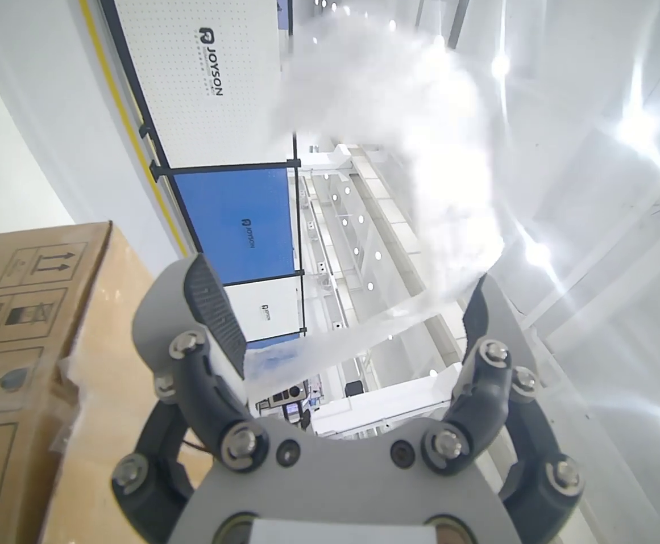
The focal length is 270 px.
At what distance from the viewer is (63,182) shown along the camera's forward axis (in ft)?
4.01

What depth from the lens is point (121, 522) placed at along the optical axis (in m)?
0.15

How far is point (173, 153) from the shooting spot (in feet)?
7.04

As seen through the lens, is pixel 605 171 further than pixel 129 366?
Yes

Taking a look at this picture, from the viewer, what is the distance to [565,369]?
172.52 inches

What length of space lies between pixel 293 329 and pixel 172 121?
304.6 centimetres

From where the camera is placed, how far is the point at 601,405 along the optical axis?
149.22 inches

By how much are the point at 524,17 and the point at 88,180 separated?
6.20 meters

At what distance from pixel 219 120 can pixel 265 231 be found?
112.2 centimetres

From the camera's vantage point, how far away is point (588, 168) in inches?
139.87

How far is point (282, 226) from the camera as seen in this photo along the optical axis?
286.0 cm

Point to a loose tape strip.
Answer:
(368, 334)

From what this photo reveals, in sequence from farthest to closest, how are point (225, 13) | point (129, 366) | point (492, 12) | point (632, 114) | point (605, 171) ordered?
point (492, 12) → point (605, 171) → point (632, 114) → point (225, 13) → point (129, 366)

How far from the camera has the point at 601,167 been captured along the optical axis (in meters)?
3.40

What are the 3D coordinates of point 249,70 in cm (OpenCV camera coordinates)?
(-56.7, -141.1, 183.7)

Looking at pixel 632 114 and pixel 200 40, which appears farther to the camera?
pixel 632 114

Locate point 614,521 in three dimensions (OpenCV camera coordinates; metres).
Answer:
(4.491, 4.017, 3.485)

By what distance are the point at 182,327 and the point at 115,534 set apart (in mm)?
151
